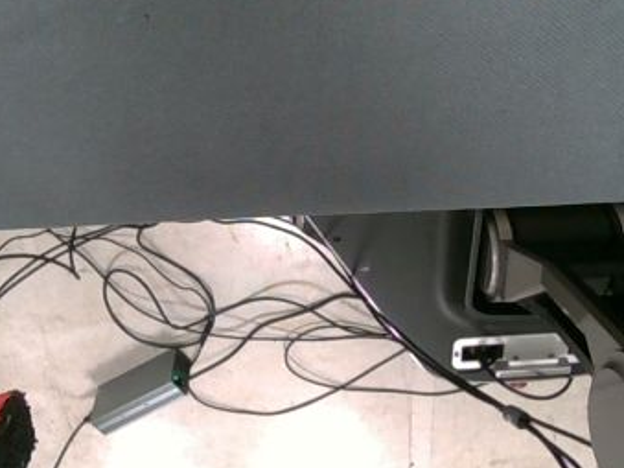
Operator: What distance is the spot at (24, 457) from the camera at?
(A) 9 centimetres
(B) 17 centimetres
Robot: (A) 9 centimetres
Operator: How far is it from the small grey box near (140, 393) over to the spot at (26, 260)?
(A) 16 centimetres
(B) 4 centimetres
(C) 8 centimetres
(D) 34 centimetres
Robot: (D) 34 centimetres
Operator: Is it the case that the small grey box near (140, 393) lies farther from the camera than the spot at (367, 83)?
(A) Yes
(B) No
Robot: (A) Yes
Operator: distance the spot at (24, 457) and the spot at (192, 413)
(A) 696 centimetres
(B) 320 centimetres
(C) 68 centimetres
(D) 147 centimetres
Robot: (D) 147 centimetres
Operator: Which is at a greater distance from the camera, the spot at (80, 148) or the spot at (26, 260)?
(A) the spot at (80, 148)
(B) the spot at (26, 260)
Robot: (B) the spot at (26, 260)
